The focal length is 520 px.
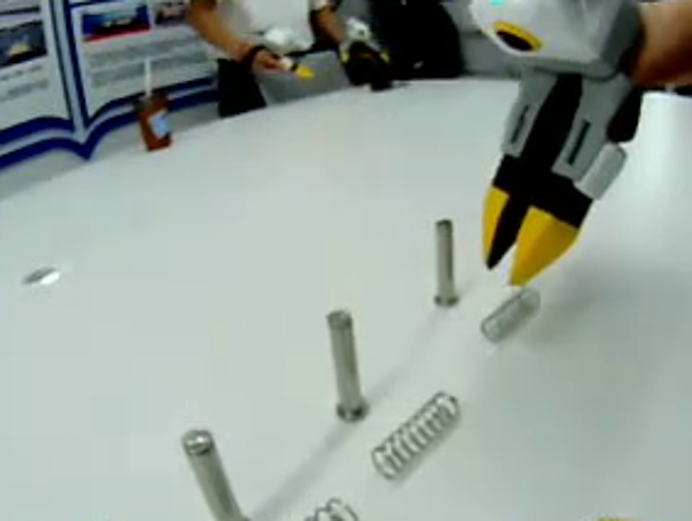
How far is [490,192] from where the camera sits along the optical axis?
0.304m

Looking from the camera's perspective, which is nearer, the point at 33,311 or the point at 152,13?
the point at 33,311

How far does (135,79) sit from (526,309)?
2.486 m

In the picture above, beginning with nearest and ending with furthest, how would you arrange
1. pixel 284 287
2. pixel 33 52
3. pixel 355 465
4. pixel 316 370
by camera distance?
pixel 355 465 < pixel 316 370 < pixel 284 287 < pixel 33 52

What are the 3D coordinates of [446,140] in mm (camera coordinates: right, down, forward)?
(165, -199, 830)

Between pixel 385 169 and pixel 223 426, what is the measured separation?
1.621 ft

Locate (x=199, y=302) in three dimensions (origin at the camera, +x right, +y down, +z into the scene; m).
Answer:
(-0.114, 0.031, 0.390)

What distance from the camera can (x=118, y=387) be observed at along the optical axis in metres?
0.296

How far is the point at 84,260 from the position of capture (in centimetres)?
51.0

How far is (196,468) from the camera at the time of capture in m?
0.167

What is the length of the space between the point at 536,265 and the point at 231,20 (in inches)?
57.96

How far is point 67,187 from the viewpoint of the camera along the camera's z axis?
2.932 ft

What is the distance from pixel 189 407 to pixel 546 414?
19.3 cm

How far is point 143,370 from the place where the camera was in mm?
311

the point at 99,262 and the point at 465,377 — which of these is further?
the point at 99,262

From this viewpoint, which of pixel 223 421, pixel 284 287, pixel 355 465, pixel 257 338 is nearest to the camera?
pixel 355 465

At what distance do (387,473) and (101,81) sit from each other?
2.473 meters

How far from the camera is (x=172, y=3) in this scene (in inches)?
92.89

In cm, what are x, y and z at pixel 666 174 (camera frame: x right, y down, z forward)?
(42.6, -12.0, 59.1)

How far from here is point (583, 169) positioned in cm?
24.5

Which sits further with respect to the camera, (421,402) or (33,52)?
(33,52)

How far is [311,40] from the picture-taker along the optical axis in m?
1.635

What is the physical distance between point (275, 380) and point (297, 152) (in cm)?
61.0
